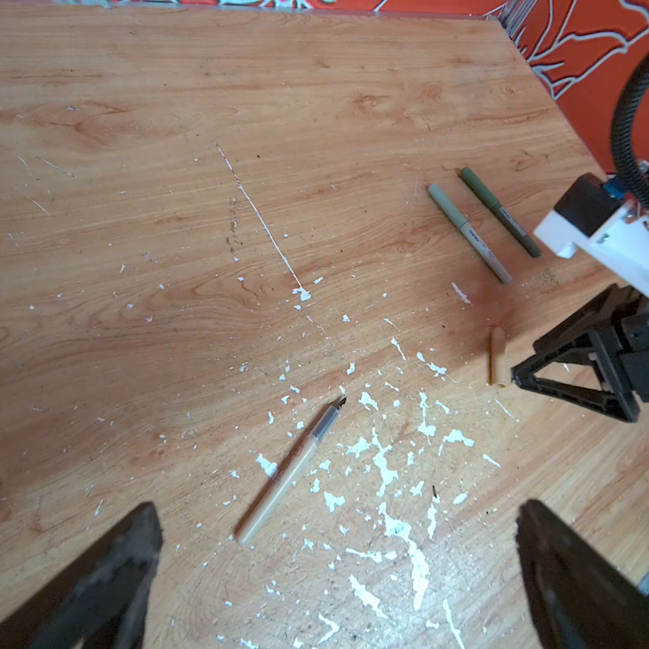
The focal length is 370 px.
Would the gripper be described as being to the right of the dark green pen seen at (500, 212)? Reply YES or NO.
NO
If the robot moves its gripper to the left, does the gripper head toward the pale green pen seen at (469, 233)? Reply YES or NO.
NO
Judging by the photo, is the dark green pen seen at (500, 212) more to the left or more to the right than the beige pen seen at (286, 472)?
right
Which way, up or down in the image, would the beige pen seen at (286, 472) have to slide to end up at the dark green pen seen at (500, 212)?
up
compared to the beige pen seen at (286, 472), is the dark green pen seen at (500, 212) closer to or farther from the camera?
farther
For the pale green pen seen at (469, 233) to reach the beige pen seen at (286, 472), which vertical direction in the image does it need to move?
down
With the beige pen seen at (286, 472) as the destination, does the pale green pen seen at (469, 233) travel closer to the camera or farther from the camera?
closer
